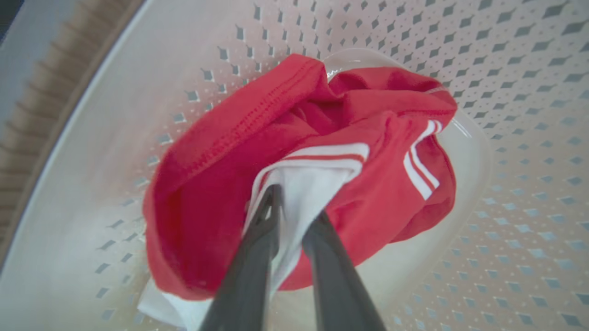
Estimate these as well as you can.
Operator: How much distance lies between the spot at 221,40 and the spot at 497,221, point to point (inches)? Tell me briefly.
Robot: That's roughly 7.8 inches.
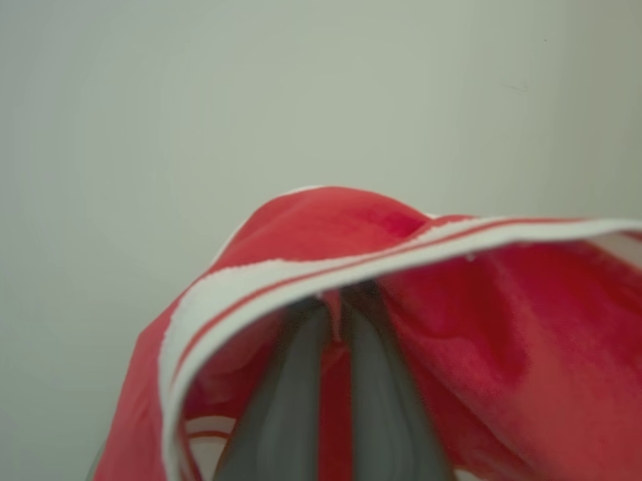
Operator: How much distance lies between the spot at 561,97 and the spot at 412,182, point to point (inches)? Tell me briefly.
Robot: That's roughly 13.8 inches.
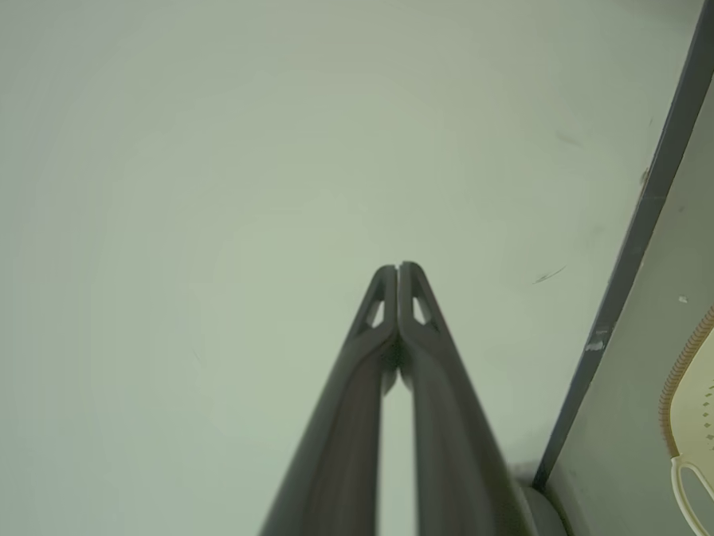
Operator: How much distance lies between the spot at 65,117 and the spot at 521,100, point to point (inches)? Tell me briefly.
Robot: That's roughly 20.9 inches.
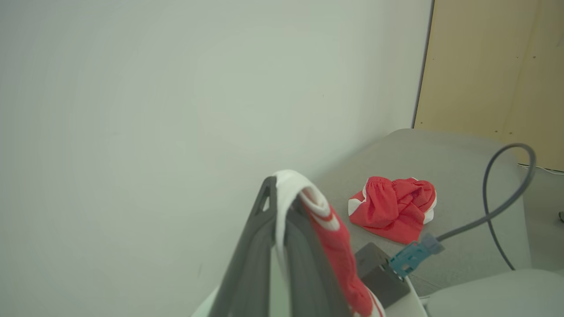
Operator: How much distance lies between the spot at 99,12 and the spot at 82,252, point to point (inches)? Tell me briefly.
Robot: That's roughly 16.3 inches.
